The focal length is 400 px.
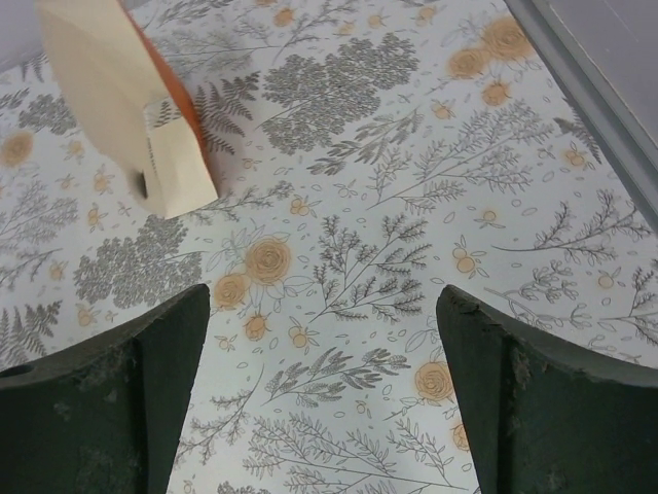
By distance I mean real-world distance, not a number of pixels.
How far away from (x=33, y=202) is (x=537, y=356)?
1.574ft

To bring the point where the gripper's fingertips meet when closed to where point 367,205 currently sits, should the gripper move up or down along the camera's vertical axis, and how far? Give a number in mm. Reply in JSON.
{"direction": "up", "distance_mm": 53}

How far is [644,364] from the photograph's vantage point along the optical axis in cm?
26.1

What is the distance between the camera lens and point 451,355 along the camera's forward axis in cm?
13.6

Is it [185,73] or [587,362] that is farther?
[185,73]

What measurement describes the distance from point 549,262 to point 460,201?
3.08 inches

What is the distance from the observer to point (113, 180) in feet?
1.291

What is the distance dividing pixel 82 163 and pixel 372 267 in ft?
1.039

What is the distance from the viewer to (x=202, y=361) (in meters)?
0.326

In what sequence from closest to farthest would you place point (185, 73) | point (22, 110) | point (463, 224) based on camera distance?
point (463, 224), point (185, 73), point (22, 110)

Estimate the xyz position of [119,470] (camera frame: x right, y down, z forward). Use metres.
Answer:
(-0.045, 0.048, 0.086)

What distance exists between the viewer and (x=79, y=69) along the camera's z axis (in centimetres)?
29.9

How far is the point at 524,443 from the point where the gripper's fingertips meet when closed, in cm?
8.1

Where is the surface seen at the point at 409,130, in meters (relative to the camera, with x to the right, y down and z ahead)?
(0.070, -0.100, 0.340)

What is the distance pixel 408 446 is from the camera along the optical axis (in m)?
0.278

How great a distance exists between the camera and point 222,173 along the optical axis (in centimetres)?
36.8

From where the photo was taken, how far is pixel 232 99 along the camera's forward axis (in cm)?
38.8

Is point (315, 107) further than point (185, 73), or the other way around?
point (185, 73)

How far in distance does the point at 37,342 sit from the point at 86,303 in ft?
0.192

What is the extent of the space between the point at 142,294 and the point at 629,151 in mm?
411

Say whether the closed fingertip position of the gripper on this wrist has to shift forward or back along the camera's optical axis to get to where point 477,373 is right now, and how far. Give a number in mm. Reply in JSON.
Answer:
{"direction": "back", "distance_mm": 37}

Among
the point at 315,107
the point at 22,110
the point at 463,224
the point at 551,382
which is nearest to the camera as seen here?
the point at 551,382

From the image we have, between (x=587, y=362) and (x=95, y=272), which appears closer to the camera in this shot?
(x=587, y=362)

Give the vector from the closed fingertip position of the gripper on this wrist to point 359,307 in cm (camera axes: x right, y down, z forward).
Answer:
(2.7, 2.8, 16.1)

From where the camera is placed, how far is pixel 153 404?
0.338 ft

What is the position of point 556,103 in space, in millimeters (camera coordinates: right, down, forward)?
(183, -116, 319)

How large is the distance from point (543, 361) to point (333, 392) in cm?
23.6
